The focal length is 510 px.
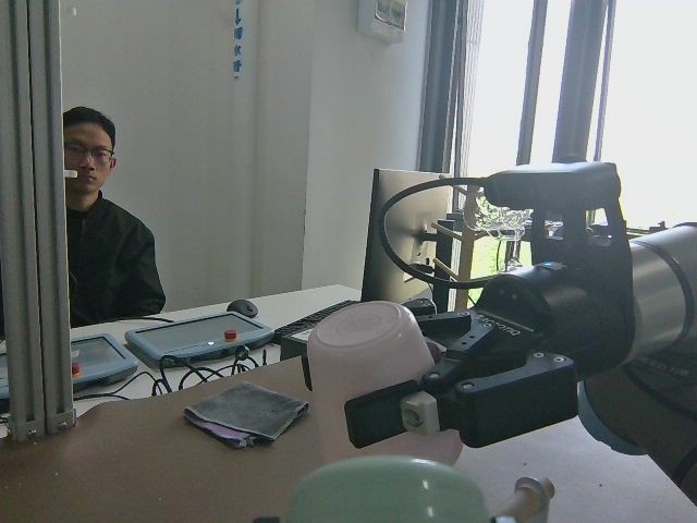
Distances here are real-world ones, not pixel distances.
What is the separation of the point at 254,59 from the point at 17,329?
234.2 centimetres

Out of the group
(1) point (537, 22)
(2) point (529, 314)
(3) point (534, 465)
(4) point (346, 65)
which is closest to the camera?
(2) point (529, 314)

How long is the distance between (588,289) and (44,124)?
56.8 centimetres

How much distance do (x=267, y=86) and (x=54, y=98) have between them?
2.16 metres

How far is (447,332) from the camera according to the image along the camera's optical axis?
0.997 ft

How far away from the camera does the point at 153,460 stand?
1.877 feet

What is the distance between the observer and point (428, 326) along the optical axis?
304mm

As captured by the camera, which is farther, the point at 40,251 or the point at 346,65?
the point at 346,65

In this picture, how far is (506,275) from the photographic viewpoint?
29.9 centimetres

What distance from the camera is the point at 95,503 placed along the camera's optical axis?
1.617 ft

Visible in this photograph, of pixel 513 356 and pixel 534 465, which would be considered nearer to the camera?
pixel 513 356

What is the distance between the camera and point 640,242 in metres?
0.31

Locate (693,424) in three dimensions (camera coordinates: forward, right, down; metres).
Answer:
(0.300, 0.205, 0.095)

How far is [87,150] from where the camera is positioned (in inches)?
61.16

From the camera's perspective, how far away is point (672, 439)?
31.1cm

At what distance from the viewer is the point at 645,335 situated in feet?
0.93

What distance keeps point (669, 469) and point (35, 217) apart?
62.9 centimetres

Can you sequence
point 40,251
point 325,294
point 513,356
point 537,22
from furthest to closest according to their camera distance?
point 325,294
point 537,22
point 40,251
point 513,356

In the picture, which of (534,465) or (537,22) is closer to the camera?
(534,465)

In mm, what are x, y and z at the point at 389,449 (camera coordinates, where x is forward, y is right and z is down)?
(240, 19, 88)

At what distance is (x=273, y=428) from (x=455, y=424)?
1.524ft

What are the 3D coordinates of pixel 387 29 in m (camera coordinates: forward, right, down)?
(2.775, 0.209, -1.285)

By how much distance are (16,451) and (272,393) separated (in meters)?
0.31
